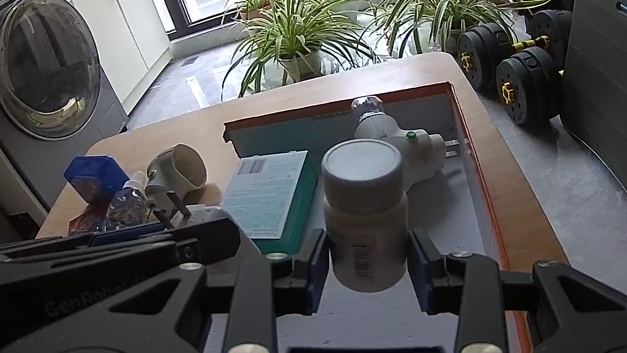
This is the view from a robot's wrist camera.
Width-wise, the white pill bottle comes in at 2.6 centimetres.
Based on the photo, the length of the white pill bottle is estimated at 5.2 centimetres.
